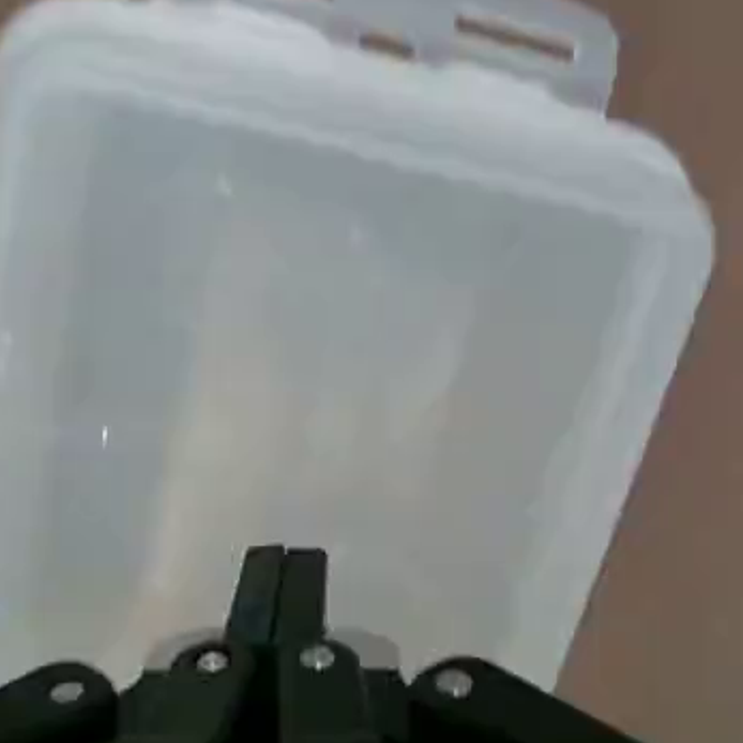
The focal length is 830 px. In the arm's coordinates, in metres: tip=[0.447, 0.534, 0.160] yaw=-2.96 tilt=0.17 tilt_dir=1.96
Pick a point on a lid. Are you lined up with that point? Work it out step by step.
Lid: at (283, 283)
Where the gripper would land: (298, 336)
Gap right in the image ≈ -0.005 m
Gap up in the image ≈ 0.019 m
Image right, in the arm's axes = (cos(yaw), sin(yaw)) = (cos(-2.96), sin(-2.96)) = (-0.984, -0.181)
Image up, in the arm's axes = (-sin(yaw), cos(yaw)) = (0.181, -0.984)
Move = gap right × image right + gap up × image up = -0.005 × (-0.984, -0.181) + 0.019 × (0.181, -0.984) = (0.008, -0.018) m
Goal = tip + move = (0.447, 0.534) + (0.008, -0.018) = (0.455, 0.516) m
Length of the move = √(0.008² + (-0.018)²) = 0.01970 m
Lined up (within 0.02 m)? 0.01970 < 0.02, so yes
